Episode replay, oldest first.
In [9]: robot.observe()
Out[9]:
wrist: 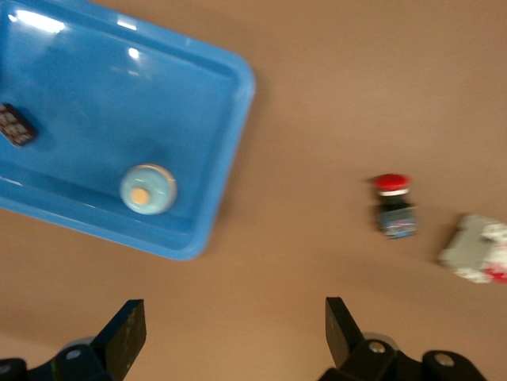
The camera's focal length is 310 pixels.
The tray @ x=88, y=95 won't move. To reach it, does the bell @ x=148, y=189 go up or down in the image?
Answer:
up
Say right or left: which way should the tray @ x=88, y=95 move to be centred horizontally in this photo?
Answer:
right
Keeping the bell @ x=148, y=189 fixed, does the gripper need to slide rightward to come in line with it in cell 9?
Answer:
No
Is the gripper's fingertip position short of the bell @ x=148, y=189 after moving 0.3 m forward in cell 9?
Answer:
No
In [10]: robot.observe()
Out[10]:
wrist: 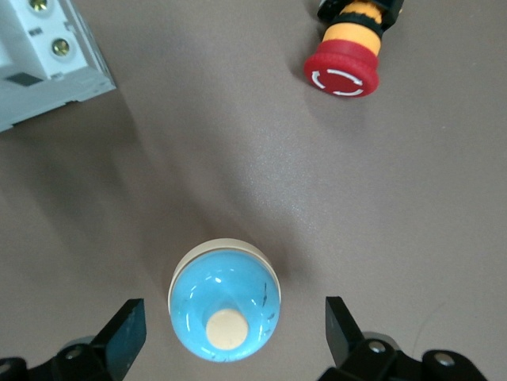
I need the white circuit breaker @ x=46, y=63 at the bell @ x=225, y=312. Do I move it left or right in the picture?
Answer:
right
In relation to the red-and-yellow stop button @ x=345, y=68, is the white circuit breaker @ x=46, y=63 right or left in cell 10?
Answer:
left
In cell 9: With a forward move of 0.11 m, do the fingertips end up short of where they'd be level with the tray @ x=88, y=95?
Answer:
Yes
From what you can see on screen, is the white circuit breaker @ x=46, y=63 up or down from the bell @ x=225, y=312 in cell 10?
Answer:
up
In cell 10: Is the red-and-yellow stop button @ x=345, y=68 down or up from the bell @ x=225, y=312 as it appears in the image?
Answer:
up
